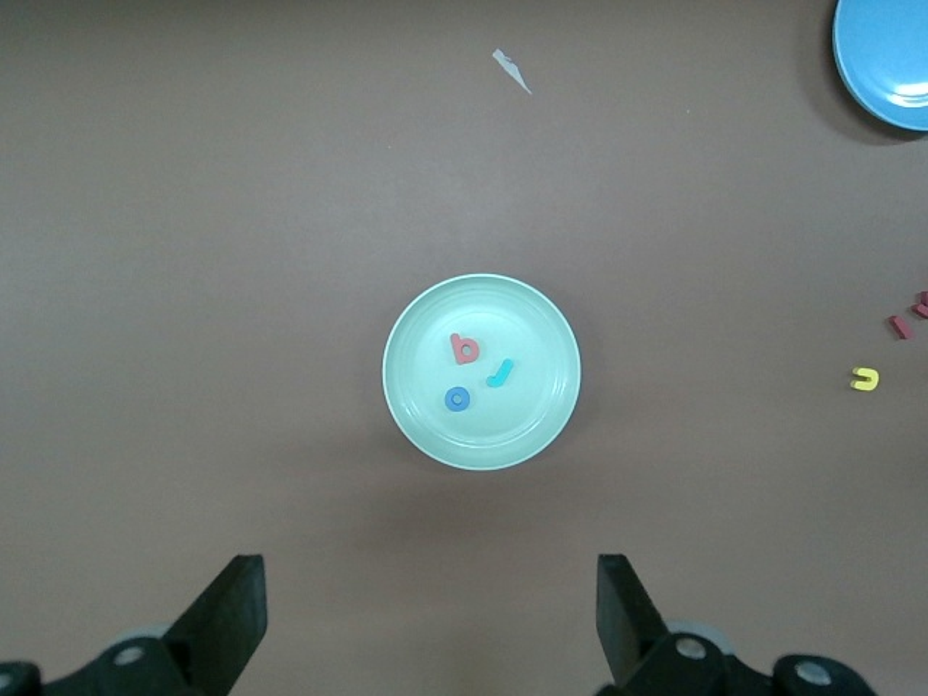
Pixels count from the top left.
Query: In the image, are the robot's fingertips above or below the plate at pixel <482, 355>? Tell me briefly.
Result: The robot's fingertips appear below the plate at pixel <482, 355> in the image.
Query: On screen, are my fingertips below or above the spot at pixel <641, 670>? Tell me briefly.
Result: The fingertips appear above the spot at pixel <641, 670> in the photo.
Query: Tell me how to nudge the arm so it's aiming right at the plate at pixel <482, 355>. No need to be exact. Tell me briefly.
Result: I'd say 1 inch to the right and 1 inch up.
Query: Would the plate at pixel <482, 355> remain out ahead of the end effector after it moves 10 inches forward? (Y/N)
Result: Y
